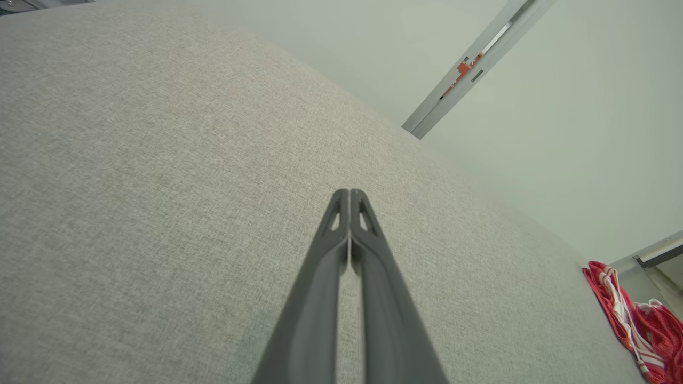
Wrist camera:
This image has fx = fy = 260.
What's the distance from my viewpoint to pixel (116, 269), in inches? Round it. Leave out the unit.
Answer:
5
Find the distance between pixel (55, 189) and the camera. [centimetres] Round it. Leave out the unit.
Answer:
13
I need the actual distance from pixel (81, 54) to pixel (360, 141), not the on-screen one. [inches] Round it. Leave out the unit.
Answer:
11
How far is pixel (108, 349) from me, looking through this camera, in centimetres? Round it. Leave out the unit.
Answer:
11
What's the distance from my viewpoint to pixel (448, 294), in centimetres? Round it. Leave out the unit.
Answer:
24
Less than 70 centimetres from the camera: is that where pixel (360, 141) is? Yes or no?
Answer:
yes
